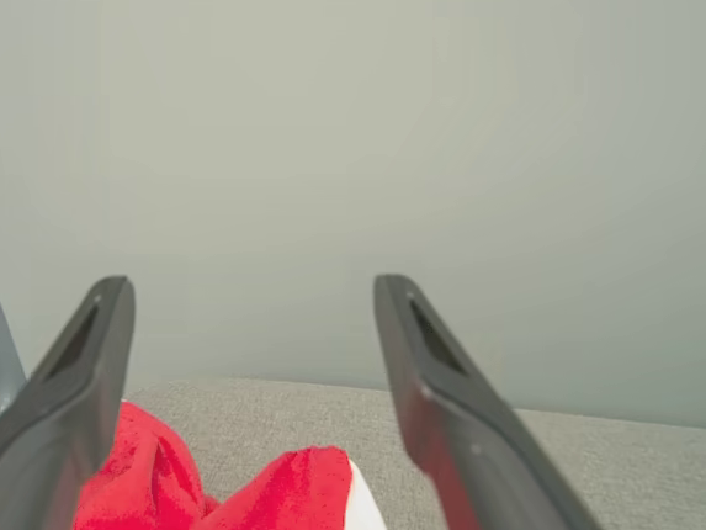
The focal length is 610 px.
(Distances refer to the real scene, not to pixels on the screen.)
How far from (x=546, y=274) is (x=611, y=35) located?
0.706 feet

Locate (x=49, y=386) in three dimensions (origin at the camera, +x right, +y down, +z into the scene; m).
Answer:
(-0.040, 0.016, 0.077)

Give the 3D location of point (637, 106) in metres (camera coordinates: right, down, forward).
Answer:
(0.222, -0.125, 0.502)

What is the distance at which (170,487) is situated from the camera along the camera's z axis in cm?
23.9

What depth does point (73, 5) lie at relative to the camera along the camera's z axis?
1.602ft

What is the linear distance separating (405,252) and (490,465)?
521 millimetres

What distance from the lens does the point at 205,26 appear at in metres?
0.493

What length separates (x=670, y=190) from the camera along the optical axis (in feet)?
1.756

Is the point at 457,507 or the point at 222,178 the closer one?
the point at 457,507

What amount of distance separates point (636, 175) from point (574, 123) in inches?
2.71

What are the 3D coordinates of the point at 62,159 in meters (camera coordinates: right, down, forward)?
(-0.291, -0.103, 0.572)

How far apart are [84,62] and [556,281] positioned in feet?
1.564

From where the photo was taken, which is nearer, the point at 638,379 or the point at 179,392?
the point at 179,392

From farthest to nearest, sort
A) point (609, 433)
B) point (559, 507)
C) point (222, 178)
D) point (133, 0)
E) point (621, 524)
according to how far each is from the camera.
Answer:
point (222, 178)
point (133, 0)
point (609, 433)
point (621, 524)
point (559, 507)

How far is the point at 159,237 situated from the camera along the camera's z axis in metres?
0.611

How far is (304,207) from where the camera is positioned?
22.75 inches

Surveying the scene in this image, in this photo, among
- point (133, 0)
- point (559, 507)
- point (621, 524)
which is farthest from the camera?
point (133, 0)

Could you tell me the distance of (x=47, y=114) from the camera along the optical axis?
54.7 cm

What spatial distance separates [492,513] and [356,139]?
1.600 feet

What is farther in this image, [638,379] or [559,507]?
[638,379]

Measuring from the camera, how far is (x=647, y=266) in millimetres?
574

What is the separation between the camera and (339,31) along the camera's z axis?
48.9cm

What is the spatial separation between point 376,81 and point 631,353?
13.90 inches
